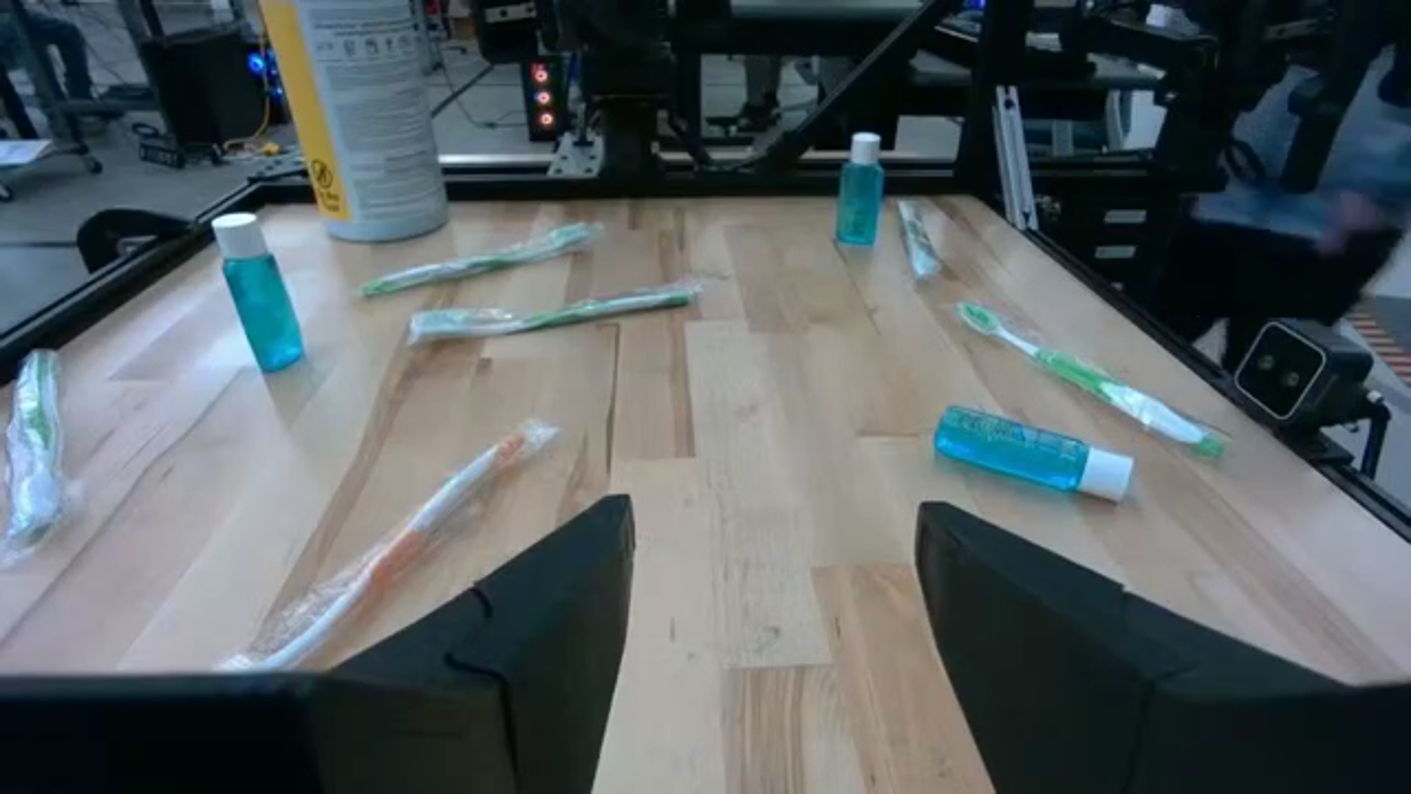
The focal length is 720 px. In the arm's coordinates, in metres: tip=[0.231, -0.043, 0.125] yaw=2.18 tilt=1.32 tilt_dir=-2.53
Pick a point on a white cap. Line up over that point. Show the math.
White cap: pixel (1105, 481)
Going straight down, the gripper lands: below the picture
Error right in the picture ≈ 0.174 m
Error up in the picture ≈ 0.175 m
Picture right, in the arm's axes = (cos(yaw), sin(yaw)) = (cos(2.18), sin(2.18)) = (-0.572, 0.820)
Picture up, in the arm's axes = (-sin(yaw), cos(yaw)) = (-0.820, -0.572)
Move = error right × picture right + error up × picture up = 0.174 × (-0.572, 0.820) + 0.175 × (-0.820, -0.572) = (-0.243, 0.043) m
Target = tip + move = (0.231, -0.043) + (-0.243, 0.043) = (-0.012, 0.000) m
Length of the move = √((-0.243)² + 0.043²) = 0.247 m
Lined up already (within 0.02 m)? 0.247 ≥ 0.02, so no
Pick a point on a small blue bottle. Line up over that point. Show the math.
Small blue bottle: pixel (252, 267)
Going straight down, the gripper lands: below the picture
Error right in the picture ≈ -0.273 m
Error up in the picture ≈ 0.296 m
Picture right, in the arm's axes = (cos(yaw), sin(yaw)) = (cos(2.18), sin(2.18)) = (-0.572, 0.820)
Picture up, in the arm's axes = (-sin(yaw), cos(yaw)) = (-0.820, -0.572)
Move = error right × picture right + error up × picture up = -0.273 × (-0.572, 0.820) + 0.296 × (-0.820, -0.572) = (-0.087, -0.393) m
Target = tip + move = (0.231, -0.043) + (-0.087, -0.393) = (0.144, -0.436) m
Length of the move = √((-0.087)² + (-0.393)²) = 0.403 m
Lined up already (within 0.02 m)? 0.403 ≥ 0.02, so no
